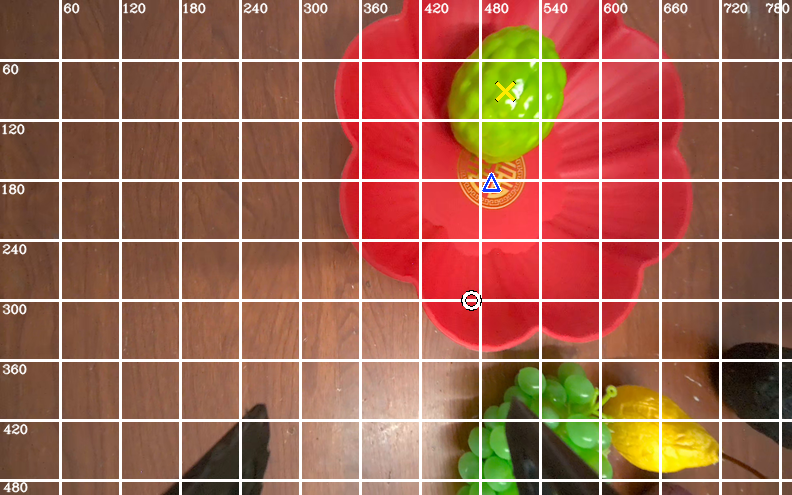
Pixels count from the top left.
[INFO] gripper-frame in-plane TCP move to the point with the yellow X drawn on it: 7.3 cm to the right / 9.4 cm up
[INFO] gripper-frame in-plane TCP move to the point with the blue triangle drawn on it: 8.7 cm to the right / 3.4 cm up
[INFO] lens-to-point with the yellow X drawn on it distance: 17.0 cm
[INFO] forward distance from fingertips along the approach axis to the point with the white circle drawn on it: 10.1 cm
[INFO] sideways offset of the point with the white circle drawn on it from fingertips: 6.0 cm to the right
